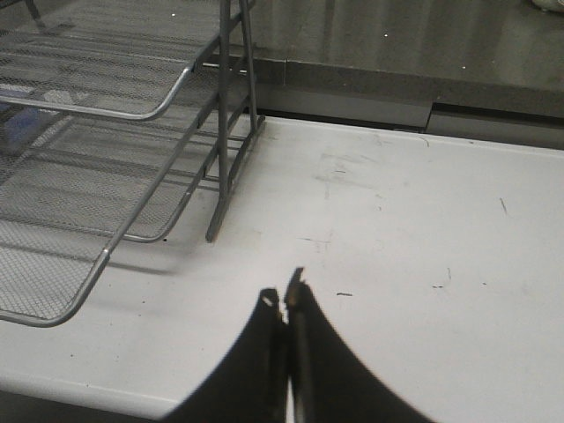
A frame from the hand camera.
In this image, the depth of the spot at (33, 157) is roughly 0.562 m.
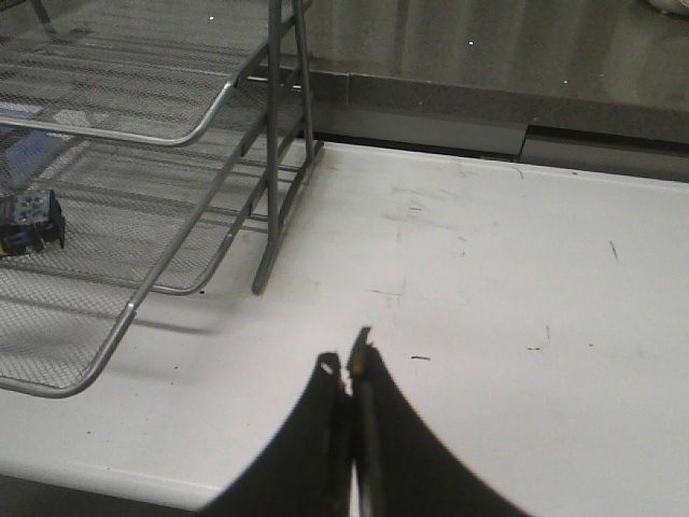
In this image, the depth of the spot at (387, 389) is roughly 0.093 m.
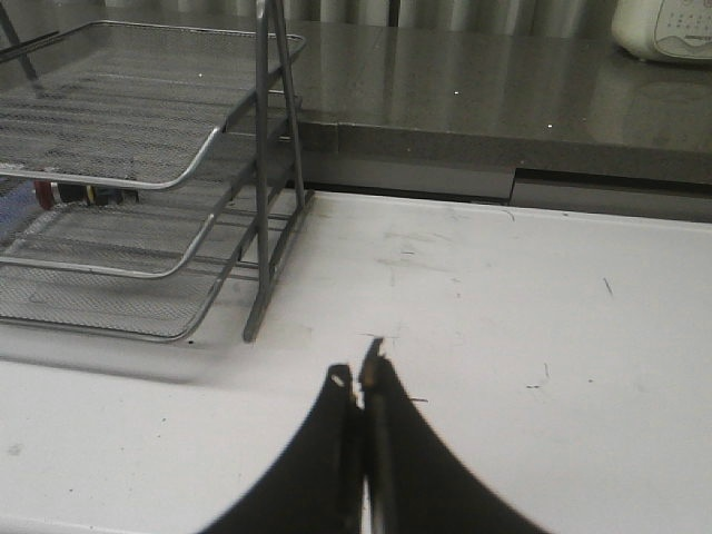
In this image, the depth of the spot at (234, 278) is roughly 0.551 m.
